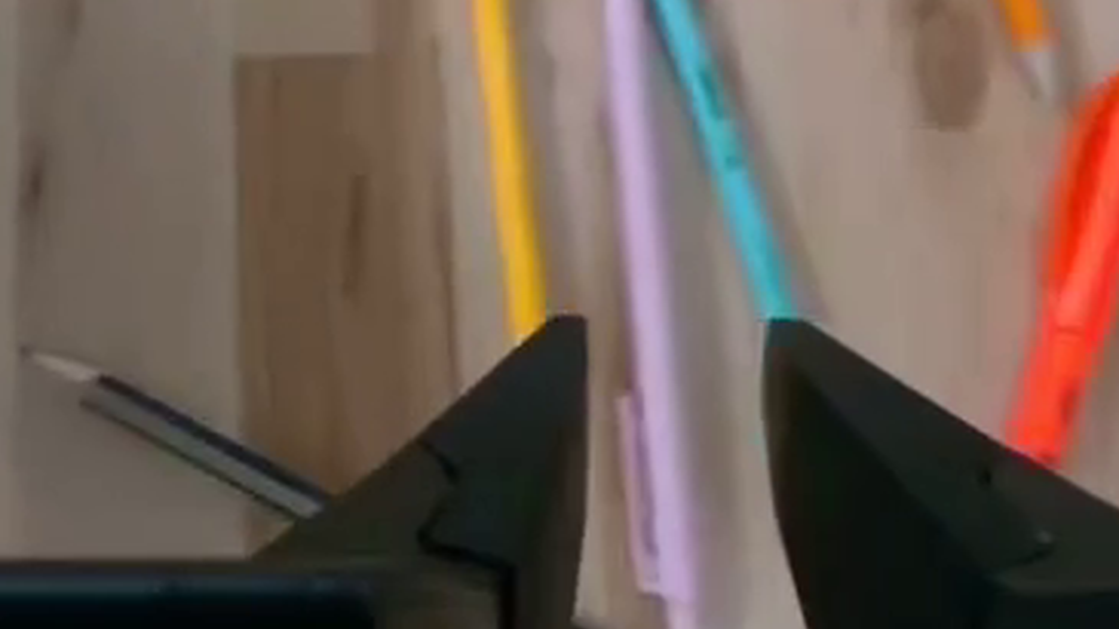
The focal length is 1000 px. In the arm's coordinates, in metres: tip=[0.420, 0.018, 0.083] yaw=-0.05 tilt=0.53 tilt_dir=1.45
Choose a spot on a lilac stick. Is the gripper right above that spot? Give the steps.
Lilac stick: pixel (639, 219)
Going straight down, the gripper lands at: (637, 372)
Error right in the image ≈ 0.000 m
Error up in the image ≈ 0.031 m
Image right, in the arm's axes = (cos(yaw), sin(yaw)) = (cos(-0.05), sin(-0.05)) = (0.999, -0.050)
Image up, in the arm's axes = (-sin(yaw), cos(yaw)) = (0.050, 0.999)
Move = error right × image right + error up × image up = 0.000 × (0.999, -0.050) + 0.031 × (0.050, 0.999) = (0.002, 0.031) m
Goal = tip + move = (0.420, 0.018) + (0.002, 0.031) = (0.422, 0.049) m
Distance to move = √(0.002² + 0.031²) = 0.031 m
Lined up (within 0.02 m)? 0.031 ≥ 0.02, so no
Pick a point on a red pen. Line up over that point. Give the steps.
Red pen: pixel (1092, 250)
Going straight down, the gripper lands at: (637, 372)
Error right in the image ≈ 0.092 m
Error up in the image ≈ 0.024 m
Image right, in the arm's axes = (cos(yaw), sin(yaw)) = (cos(-0.05), sin(-0.05)) = (0.999, -0.050)
Image up, in the arm's axes = (-sin(yaw), cos(yaw)) = (0.050, 0.999)
Move = error right × image right + error up × image up = 0.092 × (0.999, -0.050) + 0.024 × (0.050, 0.999) = (0.093, 0.019) m
Goal = tip + move = (0.420, 0.018) + (0.093, 0.019) = (0.513, 0.037) m
Distance to move = √(0.093² + 0.019²) = 0.095 m
Lined up before the move (within 0.02 m)? 0.095 ≥ 0.02, so no
